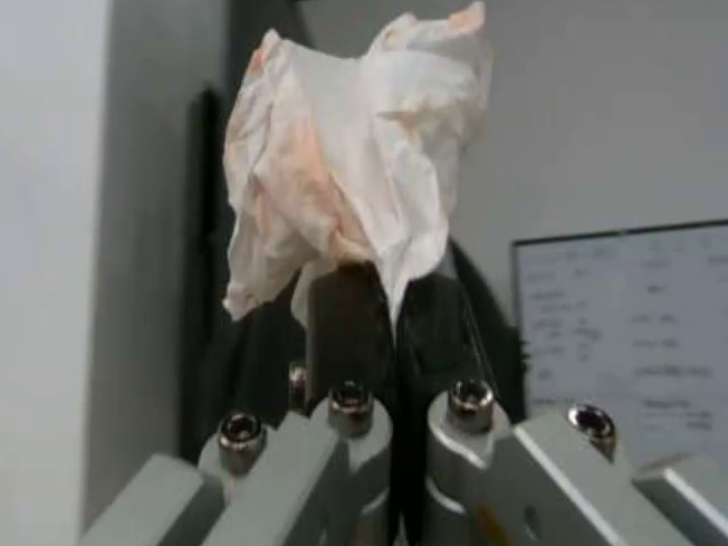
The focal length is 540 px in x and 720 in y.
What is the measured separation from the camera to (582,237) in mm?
2609

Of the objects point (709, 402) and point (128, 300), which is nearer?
point (128, 300)

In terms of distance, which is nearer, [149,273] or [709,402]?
[149,273]

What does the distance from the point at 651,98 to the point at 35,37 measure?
268.8 cm

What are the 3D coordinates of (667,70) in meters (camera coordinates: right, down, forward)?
(1.439, -0.723, 2.676)

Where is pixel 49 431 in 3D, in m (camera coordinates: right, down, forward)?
(-0.427, 0.162, 0.711)

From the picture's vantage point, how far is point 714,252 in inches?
98.60

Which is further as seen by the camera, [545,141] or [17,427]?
[545,141]

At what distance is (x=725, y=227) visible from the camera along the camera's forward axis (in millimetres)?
2510

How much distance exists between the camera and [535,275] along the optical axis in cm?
264.5

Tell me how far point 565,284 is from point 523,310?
21.3 centimetres

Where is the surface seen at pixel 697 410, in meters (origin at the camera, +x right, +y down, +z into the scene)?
(1.415, 0.440, 2.415)

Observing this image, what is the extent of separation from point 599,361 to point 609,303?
20.6 centimetres

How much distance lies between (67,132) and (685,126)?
8.979ft

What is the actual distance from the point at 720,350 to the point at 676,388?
22.5cm

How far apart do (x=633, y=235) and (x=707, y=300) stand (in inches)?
14.21

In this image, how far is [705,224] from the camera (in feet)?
8.292

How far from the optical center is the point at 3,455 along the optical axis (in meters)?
0.718

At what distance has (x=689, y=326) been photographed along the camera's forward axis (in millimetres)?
2476

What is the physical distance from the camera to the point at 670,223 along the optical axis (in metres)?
2.651

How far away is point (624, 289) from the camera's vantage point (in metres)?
2.545

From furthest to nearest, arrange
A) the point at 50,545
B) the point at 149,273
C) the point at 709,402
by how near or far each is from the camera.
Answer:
the point at 709,402 > the point at 149,273 > the point at 50,545

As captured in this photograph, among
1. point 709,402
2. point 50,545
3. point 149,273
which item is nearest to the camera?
point 50,545
